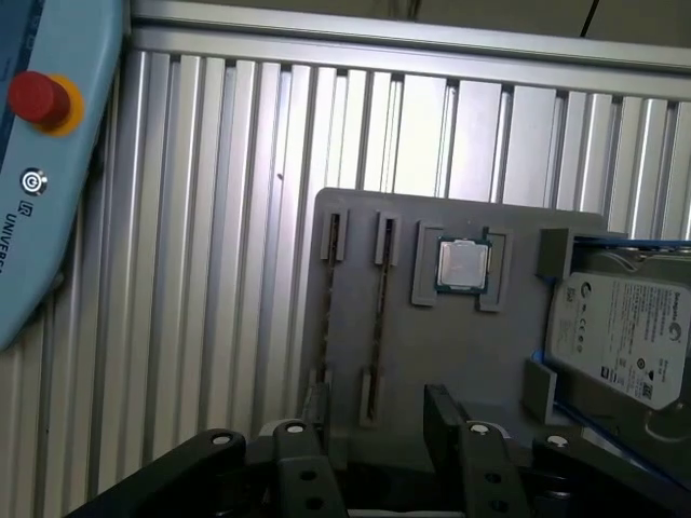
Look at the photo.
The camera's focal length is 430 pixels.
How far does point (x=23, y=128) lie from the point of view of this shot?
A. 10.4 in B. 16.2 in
A. 10.4 in
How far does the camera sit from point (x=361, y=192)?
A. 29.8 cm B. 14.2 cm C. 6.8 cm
A. 29.8 cm
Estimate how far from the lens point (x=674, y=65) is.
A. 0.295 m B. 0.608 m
A. 0.295 m
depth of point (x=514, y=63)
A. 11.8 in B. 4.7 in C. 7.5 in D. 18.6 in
A. 11.8 in
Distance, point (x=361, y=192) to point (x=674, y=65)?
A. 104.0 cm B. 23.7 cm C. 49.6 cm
B. 23.7 cm
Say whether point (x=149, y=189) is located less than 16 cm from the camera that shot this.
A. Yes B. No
B. No
